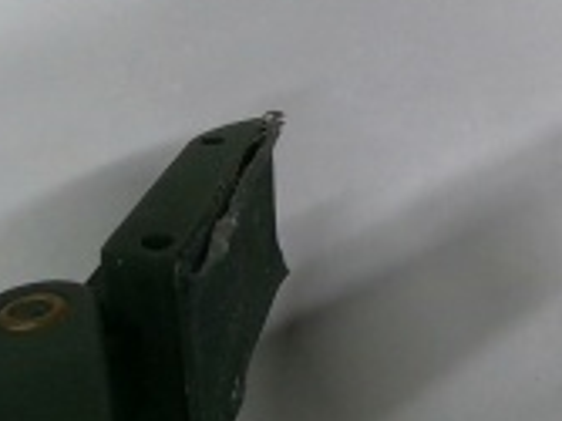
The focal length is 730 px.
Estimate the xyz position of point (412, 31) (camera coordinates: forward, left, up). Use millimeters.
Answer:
(130, -24, 33)

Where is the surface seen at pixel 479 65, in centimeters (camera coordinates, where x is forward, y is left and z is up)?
(12.9, -3.6, 2.6)

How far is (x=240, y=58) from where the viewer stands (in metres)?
0.129

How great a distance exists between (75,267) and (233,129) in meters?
0.043

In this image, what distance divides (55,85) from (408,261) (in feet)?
0.215

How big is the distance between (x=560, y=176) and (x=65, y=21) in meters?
0.090

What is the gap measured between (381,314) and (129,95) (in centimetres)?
5.6

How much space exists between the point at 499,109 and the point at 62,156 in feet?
0.245

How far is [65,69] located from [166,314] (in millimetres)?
71

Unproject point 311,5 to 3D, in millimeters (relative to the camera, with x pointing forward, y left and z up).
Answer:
(131, -6, 37)

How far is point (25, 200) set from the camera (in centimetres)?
12.5

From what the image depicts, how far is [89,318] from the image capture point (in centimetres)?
7.1

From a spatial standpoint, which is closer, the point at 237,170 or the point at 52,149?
the point at 237,170

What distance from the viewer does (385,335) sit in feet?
0.397

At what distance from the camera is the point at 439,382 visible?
0.120 meters

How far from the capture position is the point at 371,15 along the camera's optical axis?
0.428 feet

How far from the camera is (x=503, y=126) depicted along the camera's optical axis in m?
0.127

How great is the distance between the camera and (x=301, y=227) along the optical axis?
12.4 cm

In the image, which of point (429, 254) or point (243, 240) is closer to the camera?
point (243, 240)

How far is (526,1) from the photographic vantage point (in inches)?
5.15

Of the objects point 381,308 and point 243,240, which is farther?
point 381,308
